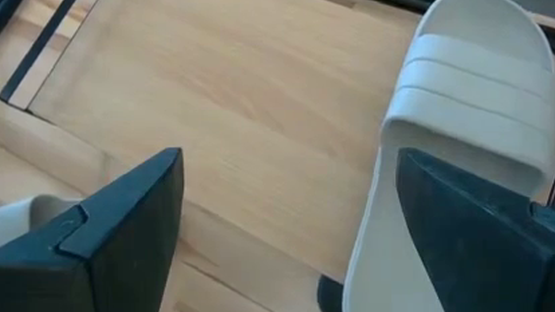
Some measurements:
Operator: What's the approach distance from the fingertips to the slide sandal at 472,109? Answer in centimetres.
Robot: 14.4 cm.
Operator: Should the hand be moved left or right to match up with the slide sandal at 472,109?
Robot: Right.
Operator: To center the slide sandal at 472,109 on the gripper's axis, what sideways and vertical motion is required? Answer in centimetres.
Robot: Right by 11.5 cm, then down by 4.3 cm.
